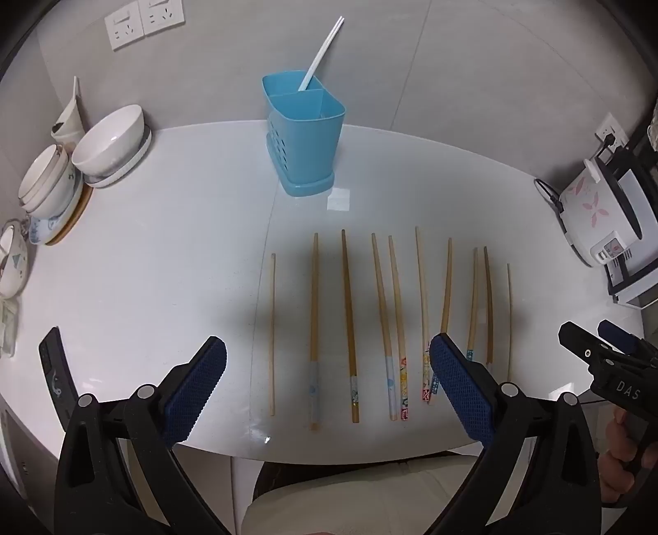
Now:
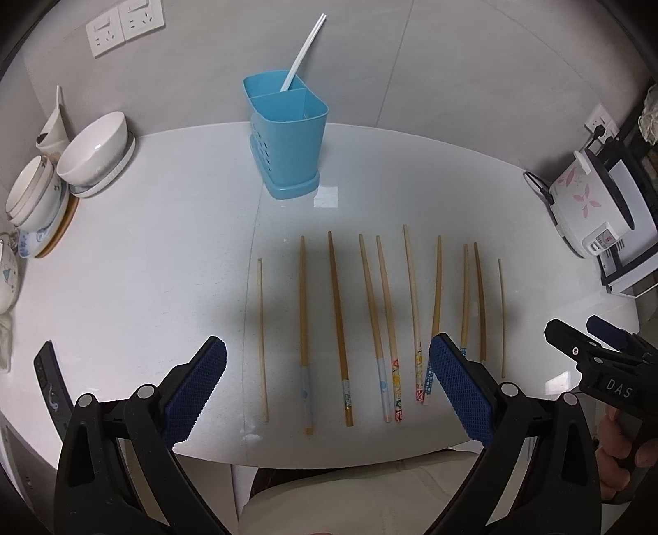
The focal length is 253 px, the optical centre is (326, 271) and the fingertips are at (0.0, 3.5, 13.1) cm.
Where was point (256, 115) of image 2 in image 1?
[274, 113]
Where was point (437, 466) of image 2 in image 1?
[443, 470]
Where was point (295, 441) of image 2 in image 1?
[300, 436]
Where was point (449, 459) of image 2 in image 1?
[454, 463]
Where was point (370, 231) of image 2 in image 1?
[383, 232]
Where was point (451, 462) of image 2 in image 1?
[456, 466]
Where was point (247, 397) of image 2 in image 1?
[254, 390]
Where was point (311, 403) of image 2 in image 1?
[318, 399]
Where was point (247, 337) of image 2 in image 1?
[258, 331]
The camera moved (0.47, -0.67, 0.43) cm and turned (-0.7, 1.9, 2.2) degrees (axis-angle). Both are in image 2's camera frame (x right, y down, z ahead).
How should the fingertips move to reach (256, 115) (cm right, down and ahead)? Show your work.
In image 1: (274, 113)
Lens distortion: too large to triangulate
Depth ≈ 24.4 cm
Right of the camera ≈ -8.1 cm
Down from the camera ≈ -18.1 cm
From the fingertips = (right, down, depth) - fingertips = (-8.1, -18.1, 24.4) - (0.0, 3.5, 13.1) = (-8.1, -21.6, 11.3) cm
Between the fingers? no
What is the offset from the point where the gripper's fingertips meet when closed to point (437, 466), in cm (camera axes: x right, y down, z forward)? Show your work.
In image 1: (443, 470)
Lens distortion: too large to triangulate
Depth ≈ 20.6 cm
Right of the camera ≈ 13.0 cm
Down from the camera ≈ 22.7 cm
From the fingertips = (right, down, depth) - fingertips = (13.0, 22.7, 20.6) - (0.0, 3.5, 13.1) = (13.0, 19.2, 7.5) cm
Between the fingers? no
